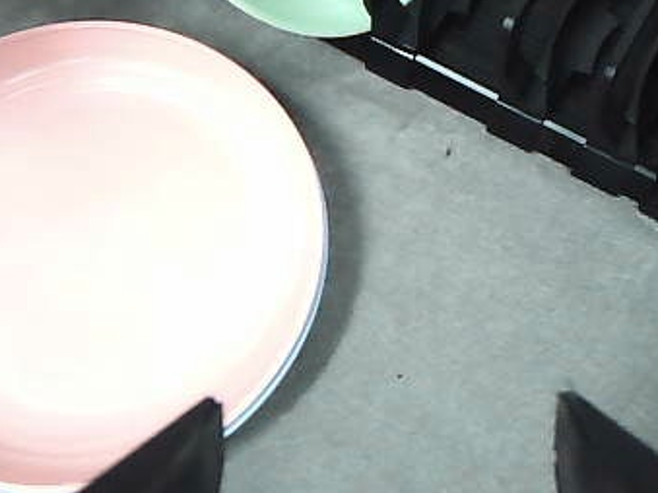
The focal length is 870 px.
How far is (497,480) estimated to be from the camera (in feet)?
1.15

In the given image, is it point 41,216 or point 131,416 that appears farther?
point 41,216

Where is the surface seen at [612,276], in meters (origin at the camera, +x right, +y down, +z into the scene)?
(0.123, 0.013, 0.375)

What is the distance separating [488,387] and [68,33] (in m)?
0.24

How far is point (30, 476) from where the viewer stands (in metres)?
0.34

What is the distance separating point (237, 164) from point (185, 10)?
0.307 ft

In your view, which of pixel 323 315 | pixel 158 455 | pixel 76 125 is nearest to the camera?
pixel 158 455

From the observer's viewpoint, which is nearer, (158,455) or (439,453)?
(158,455)

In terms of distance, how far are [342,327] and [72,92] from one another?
0.548 ft

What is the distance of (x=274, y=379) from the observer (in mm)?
350

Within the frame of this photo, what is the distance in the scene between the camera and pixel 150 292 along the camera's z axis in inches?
15.05

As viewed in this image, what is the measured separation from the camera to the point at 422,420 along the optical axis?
36.2 centimetres

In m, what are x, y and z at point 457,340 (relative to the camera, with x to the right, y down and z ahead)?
(0.055, 0.040, 0.372)

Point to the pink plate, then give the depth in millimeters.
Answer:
(68,247), 392 millimeters

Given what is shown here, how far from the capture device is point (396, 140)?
40.5 cm

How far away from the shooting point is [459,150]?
40.1 cm

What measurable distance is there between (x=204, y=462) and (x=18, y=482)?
252 mm

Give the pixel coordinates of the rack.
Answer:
(602,43)

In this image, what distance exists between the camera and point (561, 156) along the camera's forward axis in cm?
38.8
